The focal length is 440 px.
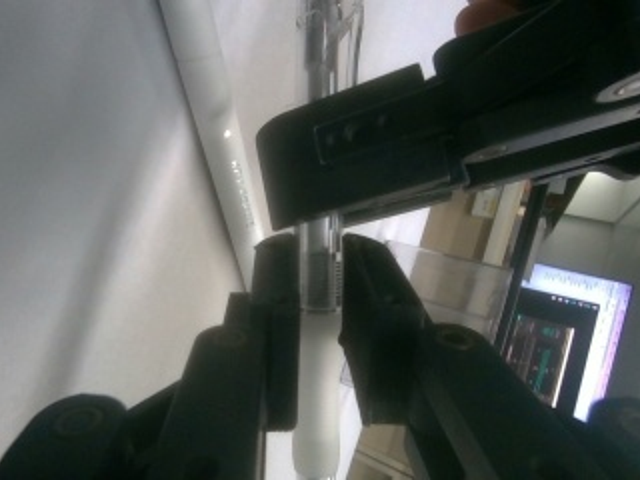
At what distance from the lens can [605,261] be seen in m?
3.410

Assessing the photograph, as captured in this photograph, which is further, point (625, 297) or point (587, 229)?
point (587, 229)

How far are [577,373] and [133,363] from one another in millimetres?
1819

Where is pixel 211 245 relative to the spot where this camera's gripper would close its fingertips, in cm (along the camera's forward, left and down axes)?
(4.4, 3.8, -0.5)

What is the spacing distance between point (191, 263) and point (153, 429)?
93mm

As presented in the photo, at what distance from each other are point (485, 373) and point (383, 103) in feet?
0.155

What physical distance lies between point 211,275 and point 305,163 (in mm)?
98

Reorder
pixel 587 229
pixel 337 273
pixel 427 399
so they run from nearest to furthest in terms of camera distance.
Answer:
1. pixel 427 399
2. pixel 337 273
3. pixel 587 229

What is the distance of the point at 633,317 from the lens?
3.153 m

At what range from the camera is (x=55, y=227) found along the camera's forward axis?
97mm

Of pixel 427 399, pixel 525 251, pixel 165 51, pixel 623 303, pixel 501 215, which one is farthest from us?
pixel 623 303

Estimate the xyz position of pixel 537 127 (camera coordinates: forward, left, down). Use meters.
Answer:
(0.080, -0.038, -0.020)

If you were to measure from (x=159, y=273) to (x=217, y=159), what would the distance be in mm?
41

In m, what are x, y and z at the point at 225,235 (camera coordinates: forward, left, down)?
(0.163, 0.036, -0.002)

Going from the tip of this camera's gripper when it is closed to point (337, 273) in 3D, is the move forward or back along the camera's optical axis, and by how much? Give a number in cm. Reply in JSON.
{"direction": "back", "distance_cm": 2.3}

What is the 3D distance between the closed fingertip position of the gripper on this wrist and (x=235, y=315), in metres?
0.040

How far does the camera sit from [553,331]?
65.60 inches

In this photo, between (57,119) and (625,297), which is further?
(625,297)

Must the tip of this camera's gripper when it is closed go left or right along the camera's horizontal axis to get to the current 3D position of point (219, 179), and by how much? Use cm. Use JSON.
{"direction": "left", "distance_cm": 3.1}

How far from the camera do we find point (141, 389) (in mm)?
140

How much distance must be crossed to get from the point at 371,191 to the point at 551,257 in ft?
13.216

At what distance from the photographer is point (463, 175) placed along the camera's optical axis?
8.9cm

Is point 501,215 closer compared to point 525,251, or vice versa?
point 525,251

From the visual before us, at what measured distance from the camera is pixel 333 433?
0.307 ft

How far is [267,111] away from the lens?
0.555ft

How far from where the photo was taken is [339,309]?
0.297 ft

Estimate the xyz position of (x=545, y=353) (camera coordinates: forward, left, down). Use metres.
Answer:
(1.660, -0.814, 0.412)
